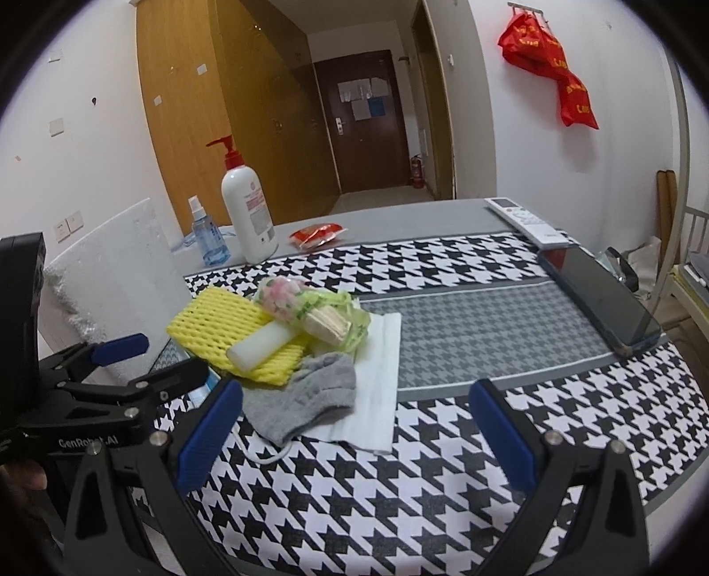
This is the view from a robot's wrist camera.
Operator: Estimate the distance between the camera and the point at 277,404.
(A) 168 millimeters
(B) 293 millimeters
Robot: A
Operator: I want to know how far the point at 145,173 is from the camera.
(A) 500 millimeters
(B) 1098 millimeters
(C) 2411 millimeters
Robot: B
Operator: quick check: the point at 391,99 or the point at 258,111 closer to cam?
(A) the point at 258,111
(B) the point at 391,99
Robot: A
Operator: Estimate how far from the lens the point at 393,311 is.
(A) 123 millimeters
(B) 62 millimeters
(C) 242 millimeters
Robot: C
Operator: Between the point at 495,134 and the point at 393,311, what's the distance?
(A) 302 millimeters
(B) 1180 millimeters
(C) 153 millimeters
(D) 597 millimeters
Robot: B
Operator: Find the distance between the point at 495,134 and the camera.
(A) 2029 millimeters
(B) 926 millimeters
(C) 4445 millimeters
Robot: B
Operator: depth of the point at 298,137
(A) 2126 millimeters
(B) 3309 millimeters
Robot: A
